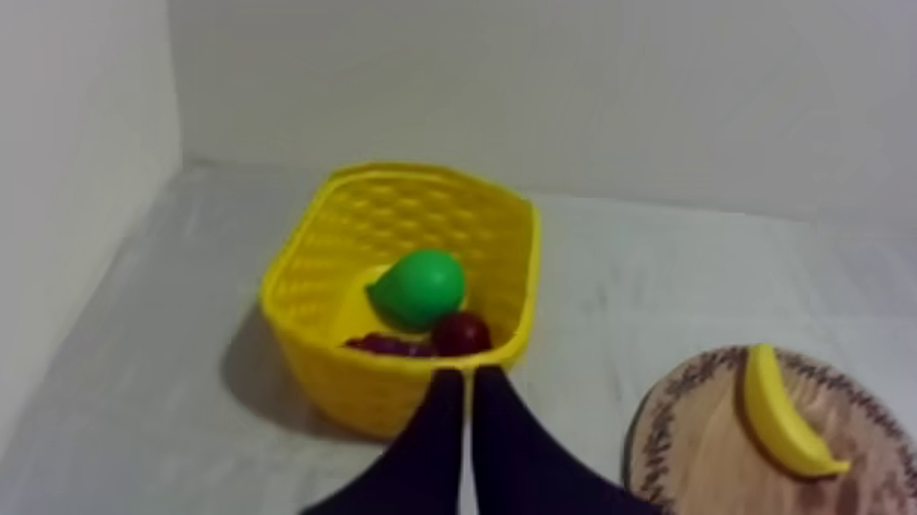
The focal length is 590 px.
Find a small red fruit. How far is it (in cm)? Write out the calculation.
Position in the image: (461, 333)
Edge pixels: (430, 341), (486, 327)
Span in the image = sqrt((486 - 430)^2 + (341 - 327)^2) = 58 px
Real span ≈ 4.6 cm
Depth = focal length * real span / span in the image = 590 * 4.6 / 58 = 46.8 cm
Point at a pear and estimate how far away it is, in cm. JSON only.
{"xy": [420, 287], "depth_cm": 49.1}
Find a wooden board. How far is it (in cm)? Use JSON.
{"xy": [692, 452], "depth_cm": 41.5}
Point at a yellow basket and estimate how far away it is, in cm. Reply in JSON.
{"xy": [343, 373], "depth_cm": 35.9}
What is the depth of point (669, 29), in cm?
60.5
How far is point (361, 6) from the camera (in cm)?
60.8
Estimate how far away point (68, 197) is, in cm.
46.4
